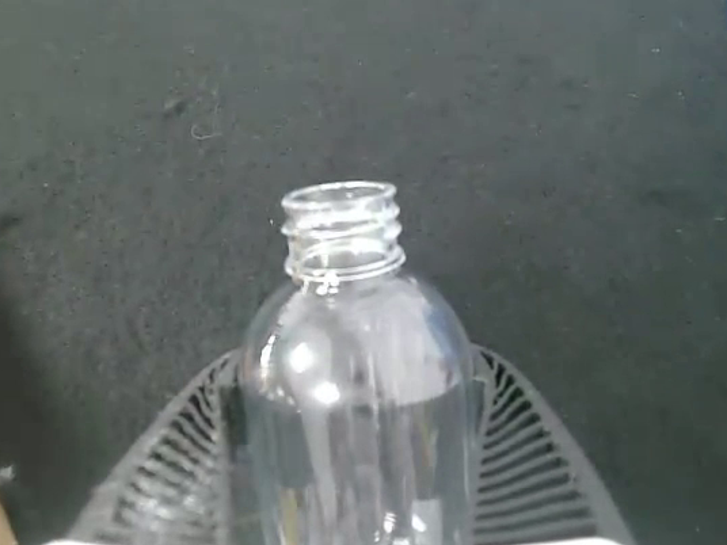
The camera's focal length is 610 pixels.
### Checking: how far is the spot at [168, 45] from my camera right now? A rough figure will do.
About 32 cm

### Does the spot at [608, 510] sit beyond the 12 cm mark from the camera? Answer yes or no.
No

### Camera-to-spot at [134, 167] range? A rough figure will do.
About 29 cm

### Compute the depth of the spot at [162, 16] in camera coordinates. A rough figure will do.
About 33 cm

